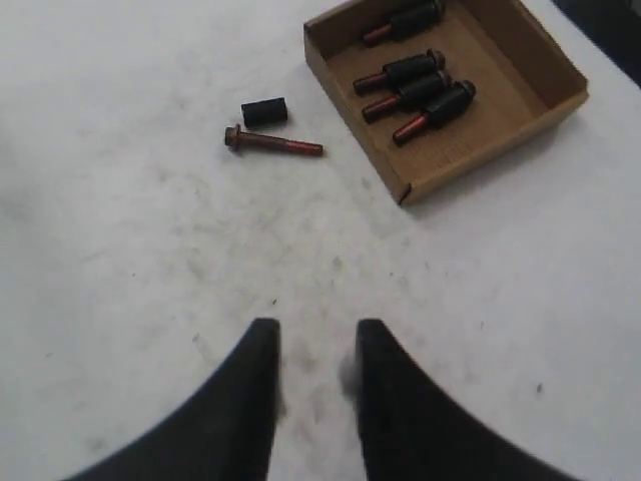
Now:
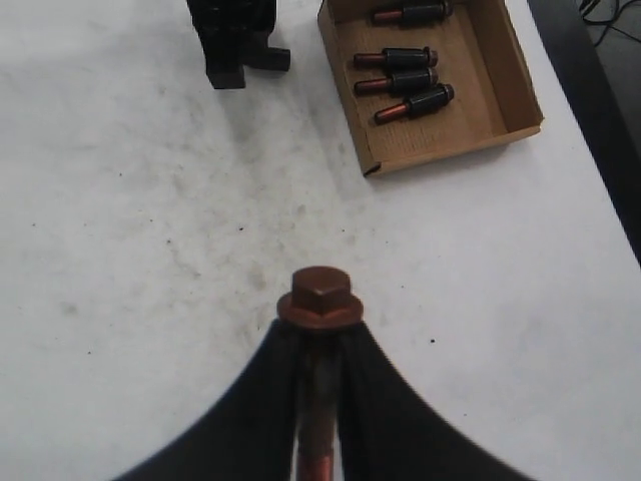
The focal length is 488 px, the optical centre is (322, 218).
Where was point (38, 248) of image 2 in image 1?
[61, 377]
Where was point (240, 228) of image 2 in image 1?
[273, 302]
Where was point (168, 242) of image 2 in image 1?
[195, 338]
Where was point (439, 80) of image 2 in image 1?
[453, 80]
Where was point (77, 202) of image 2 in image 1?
[94, 317]
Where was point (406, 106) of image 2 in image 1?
[425, 117]
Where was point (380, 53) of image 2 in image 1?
[380, 72]
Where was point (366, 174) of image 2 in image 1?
[400, 203]
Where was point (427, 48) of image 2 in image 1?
[429, 51]
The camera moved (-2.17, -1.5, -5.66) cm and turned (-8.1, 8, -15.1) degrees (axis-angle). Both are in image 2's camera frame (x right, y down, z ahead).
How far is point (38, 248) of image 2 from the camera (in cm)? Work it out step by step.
In image 1: (61, 377)
Lens distortion: small
With the camera's turn undone = (61, 377) rotated by (8.1, -8, 15.1) degrees = (-52, 229)
Disparity in x = -52 - 38 = -90 px
Pixels from centre = -52 - 322 = -374 px
Depth = (focal length · move right - pixels from centre · move ahead) / disparity = (488 · (-2.17) - (-374) · (-5.66)) / (-90) = (-1058.96 - 2116.84) / (-90) = -3175.8 / (-90) = 35.3 cm
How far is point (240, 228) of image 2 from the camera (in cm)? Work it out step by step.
In image 1: (273, 302)
Lens distortion: small
With the camera's turn undone = (273, 302) rotated by (8.1, -8, 15.1) degrees = (193, 209)
Disparity in x = 193 - 240 = -47 px
Pixels from centre = 193 - 322 = -129 px
Depth = (focal length · move right - pixels from centre · move ahead) / disparity = (488 · (-2.17) - (-129) · (-5.66)) / (-47) = (-1058.96 - 730.14) / (-47) = -1789.1 / (-47) = 38.1 cm
